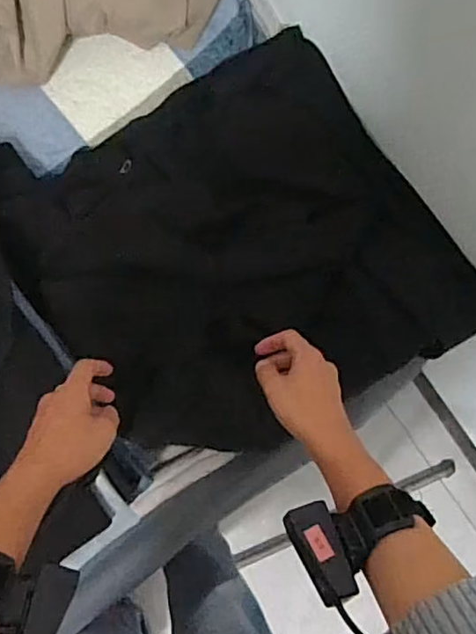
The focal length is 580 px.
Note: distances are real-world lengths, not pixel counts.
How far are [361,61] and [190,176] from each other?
0.844ft

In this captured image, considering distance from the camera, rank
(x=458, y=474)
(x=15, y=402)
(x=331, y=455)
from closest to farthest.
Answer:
(x=331, y=455)
(x=15, y=402)
(x=458, y=474)

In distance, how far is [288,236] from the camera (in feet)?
2.555

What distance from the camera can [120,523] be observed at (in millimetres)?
651

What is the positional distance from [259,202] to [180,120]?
5.99 inches

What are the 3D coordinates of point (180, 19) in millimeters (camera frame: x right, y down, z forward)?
(-72, -367, 725)

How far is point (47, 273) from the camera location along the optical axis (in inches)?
27.99

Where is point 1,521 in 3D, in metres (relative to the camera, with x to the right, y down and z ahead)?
(-0.163, 0.141, 0.386)

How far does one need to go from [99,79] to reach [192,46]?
0.132 meters

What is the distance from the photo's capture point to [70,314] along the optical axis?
70.6 cm

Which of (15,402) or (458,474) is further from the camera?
(458,474)

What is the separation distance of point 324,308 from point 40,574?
480 mm

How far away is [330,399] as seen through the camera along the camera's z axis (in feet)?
1.660

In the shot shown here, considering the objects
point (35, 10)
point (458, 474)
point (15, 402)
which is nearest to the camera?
point (15, 402)

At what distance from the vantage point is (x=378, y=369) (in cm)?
73.0

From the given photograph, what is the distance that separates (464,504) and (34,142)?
1130 mm

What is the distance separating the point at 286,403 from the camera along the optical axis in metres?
0.505

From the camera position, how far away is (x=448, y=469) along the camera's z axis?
1.279 metres

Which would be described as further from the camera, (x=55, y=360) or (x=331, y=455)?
(x=55, y=360)

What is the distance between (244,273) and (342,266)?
12.9 centimetres

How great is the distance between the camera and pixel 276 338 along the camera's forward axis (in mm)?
580

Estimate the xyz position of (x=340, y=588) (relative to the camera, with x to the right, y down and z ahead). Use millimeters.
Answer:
(72, 192, 407)

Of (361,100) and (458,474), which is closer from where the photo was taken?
(361,100)
